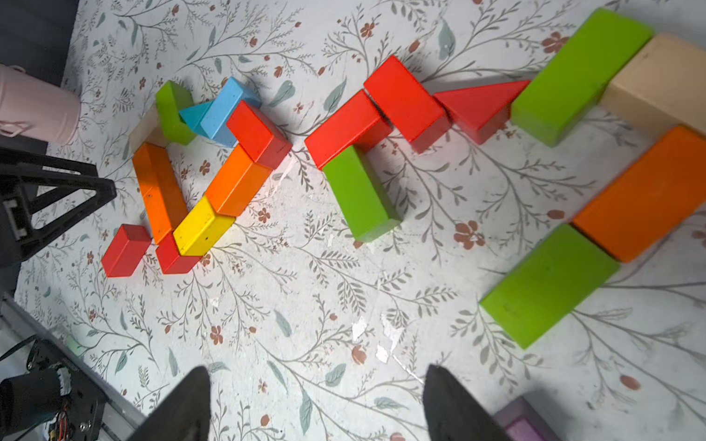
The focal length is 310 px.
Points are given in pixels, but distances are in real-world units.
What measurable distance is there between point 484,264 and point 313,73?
8.28 inches

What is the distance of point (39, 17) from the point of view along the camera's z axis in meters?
0.511

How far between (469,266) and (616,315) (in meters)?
0.075

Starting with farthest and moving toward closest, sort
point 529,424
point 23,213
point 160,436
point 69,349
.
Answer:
point 69,349, point 23,213, point 529,424, point 160,436

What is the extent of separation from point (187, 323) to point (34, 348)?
0.345 m

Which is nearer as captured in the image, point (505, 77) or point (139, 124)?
point (505, 77)

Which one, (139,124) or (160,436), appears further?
(139,124)

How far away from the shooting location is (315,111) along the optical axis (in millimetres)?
283

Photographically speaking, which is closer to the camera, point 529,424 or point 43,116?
point 529,424

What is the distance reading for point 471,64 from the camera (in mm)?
231

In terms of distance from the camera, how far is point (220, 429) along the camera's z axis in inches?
11.47

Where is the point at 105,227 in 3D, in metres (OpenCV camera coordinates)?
(-0.353, 0.009, 0.412)

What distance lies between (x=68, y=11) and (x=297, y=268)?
71.4 cm

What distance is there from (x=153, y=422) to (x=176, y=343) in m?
0.311

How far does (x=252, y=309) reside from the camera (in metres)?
0.290

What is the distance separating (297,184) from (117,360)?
0.322 meters

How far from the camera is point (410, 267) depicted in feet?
0.768

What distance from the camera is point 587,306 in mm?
194

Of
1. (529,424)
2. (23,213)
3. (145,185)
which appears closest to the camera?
(529,424)

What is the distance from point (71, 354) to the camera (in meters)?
0.415

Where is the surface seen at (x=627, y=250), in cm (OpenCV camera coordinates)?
(13.0, 1.3, 16.6)

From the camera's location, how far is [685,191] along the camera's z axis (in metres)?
0.160

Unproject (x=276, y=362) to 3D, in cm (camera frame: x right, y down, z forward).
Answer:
(-6.8, 11.5, 27.3)
